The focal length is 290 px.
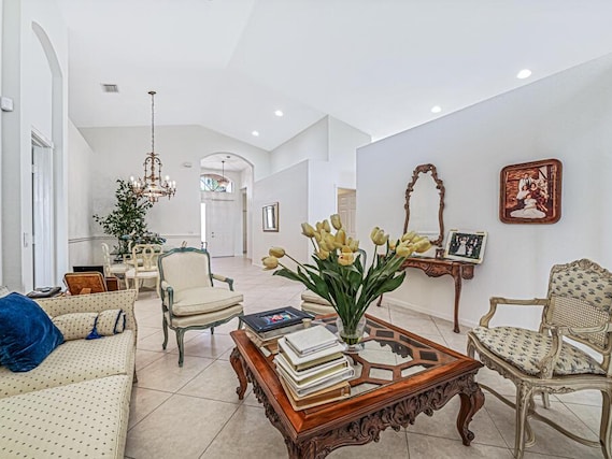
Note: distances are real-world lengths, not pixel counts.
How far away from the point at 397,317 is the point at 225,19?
4.63 metres

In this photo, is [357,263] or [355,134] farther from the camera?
[355,134]

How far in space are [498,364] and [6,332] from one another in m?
2.62

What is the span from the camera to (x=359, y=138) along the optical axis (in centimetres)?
674

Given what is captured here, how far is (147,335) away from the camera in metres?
3.14

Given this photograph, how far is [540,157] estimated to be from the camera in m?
2.78

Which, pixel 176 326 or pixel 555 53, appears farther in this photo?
pixel 555 53

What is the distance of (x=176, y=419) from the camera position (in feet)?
5.88

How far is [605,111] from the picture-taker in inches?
94.4

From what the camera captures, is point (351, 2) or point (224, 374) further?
point (351, 2)

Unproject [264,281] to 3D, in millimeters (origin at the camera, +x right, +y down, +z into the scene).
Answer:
(-880, 1086, 6185)

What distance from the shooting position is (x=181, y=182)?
303 inches

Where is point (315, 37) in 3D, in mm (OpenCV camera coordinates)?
(135, -2662, 4062)

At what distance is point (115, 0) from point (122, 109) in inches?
137

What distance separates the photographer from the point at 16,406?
1.21 m

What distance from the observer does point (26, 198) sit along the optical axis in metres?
2.57

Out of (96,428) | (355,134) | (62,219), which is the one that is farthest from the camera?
(355,134)

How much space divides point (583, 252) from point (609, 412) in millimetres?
1525

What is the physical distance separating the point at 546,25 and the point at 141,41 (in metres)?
5.14

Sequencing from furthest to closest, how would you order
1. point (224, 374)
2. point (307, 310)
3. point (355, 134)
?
1. point (355, 134)
2. point (307, 310)
3. point (224, 374)

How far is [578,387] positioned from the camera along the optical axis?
1.47 m

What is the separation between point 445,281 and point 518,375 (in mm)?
2228

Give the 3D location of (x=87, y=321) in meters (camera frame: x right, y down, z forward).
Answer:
(-1.44, 0.61, 1.95)
